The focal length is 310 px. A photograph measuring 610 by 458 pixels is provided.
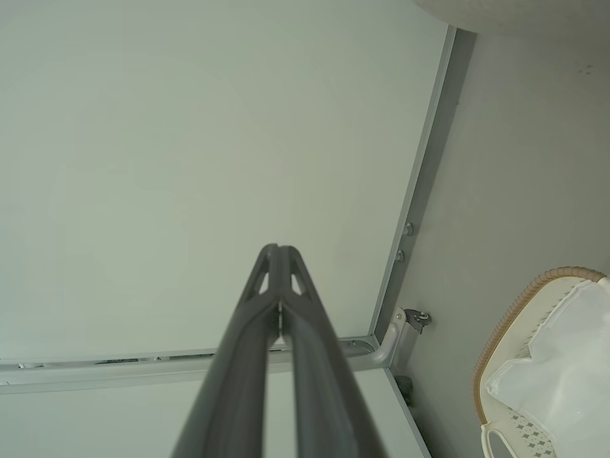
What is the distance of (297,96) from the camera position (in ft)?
2.065

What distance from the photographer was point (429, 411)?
85.9 centimetres

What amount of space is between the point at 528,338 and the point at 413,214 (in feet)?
1.623

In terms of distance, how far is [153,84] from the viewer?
561mm

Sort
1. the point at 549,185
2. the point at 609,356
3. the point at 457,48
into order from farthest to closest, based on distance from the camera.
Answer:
the point at 457,48
the point at 549,185
the point at 609,356

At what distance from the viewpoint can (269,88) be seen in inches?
24.11

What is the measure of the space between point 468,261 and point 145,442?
856 mm

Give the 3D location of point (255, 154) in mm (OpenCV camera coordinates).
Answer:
(-109, -161, 672)

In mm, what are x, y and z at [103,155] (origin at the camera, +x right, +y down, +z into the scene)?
(-414, -152, 598)

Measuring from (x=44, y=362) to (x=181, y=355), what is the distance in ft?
1.346

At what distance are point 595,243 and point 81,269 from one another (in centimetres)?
98.9

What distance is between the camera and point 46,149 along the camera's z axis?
0.564 metres

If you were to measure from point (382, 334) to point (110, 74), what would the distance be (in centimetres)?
101.5

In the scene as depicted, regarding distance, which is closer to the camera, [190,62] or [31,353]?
[190,62]

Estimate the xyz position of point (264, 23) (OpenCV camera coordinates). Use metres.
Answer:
(-0.073, -0.373, 0.556)

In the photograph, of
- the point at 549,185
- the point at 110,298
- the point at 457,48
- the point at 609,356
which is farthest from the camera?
the point at 110,298

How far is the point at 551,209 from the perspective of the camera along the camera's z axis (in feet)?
1.733

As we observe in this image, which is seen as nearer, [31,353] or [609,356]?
[609,356]

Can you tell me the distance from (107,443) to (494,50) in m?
1.195

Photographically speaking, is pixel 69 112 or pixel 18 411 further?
pixel 18 411

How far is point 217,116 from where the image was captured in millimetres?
616

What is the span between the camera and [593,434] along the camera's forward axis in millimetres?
406

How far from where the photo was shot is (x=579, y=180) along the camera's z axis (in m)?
0.485
